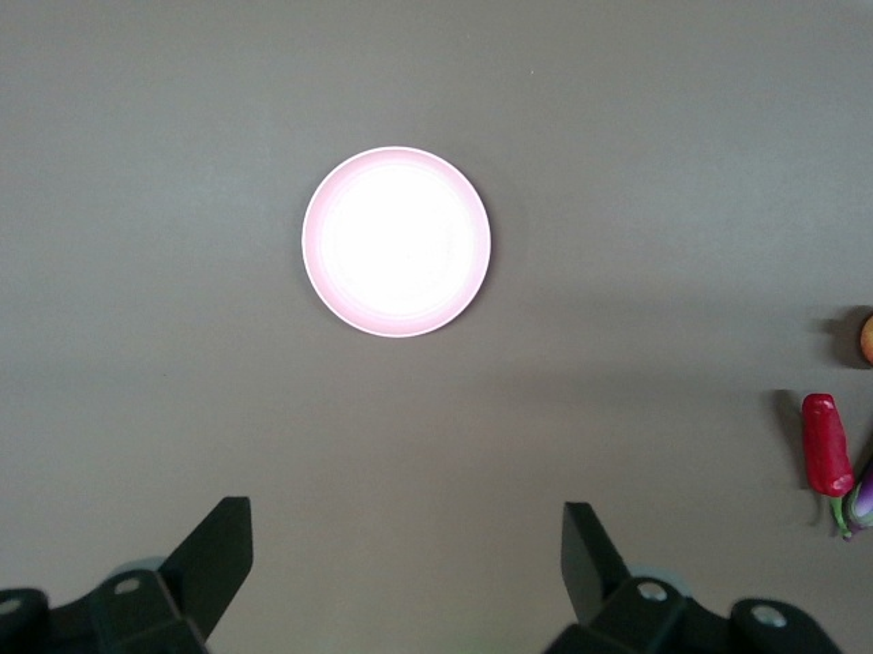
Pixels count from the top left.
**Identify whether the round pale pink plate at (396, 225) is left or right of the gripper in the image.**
Left for the round pale pink plate at (396, 225).

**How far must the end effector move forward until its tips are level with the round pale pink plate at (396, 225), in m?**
0.422 metres or so.

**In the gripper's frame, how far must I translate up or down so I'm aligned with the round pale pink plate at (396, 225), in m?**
Go 0.142 metres up.

